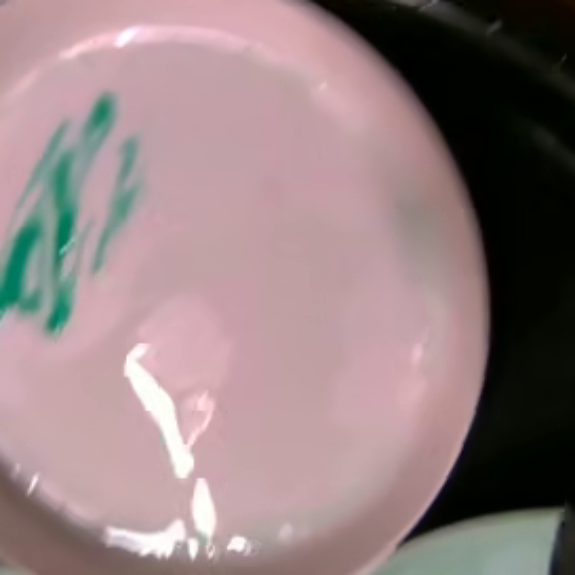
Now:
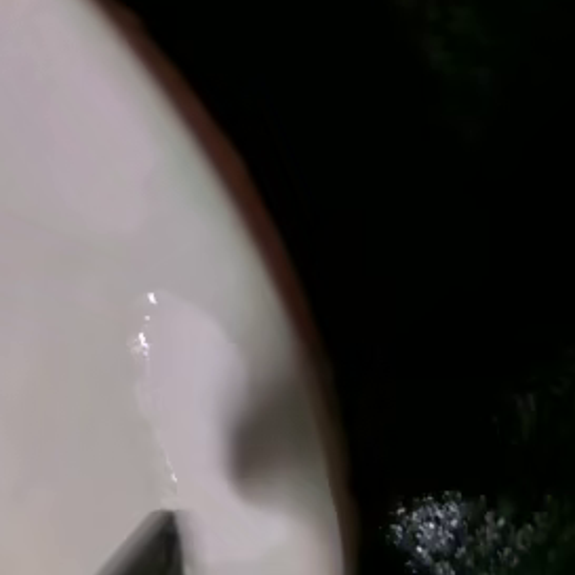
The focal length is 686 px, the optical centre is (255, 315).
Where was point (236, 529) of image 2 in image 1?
[338, 418]
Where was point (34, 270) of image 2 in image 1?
[254, 262]
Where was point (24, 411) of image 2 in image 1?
[213, 346]
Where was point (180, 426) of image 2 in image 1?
[318, 356]
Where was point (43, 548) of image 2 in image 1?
[193, 441]
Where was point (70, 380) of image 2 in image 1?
[255, 326]
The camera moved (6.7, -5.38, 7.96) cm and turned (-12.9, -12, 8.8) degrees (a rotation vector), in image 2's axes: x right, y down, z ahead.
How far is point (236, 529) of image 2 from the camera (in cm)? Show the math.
In image 1: (338, 418)
Lens distortion: small
Without the rotation = (338, 418) rotated by (12.9, 12, -8.8) degrees = (492, 238)
Parallax in y = 238 − 529 = -291 px
Pixels from centre = 238 − 315 = -77 px
Depth = (focal length × move down − pixels from centre × move ahead) ÷ parallax = (686 × (-5.38) − (-77) × 7.96) ÷ (-291) = (-3690.68 − (-612.92)) ÷ (-291) = -3077.76 ÷ (-291) = 10.6 cm
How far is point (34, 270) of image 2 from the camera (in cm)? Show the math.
In image 1: (254, 262)
Lens distortion: small
Without the rotation = (254, 262) rotated by (12.9, 12, -8.8) degrees = (382, 88)
Parallax in x = 382 − 34 = 348 px
Pixels from centre = 382 − 255 = 127 px
Depth = (focal length × move right − pixels from centre × move ahead) ÷ parallax = (686 × 6.7 − 127 × 7.96) ÷ 348 = (4596.2 − 1010.92) ÷ 348 = 3585.28 ÷ 348 = 10.3 cm
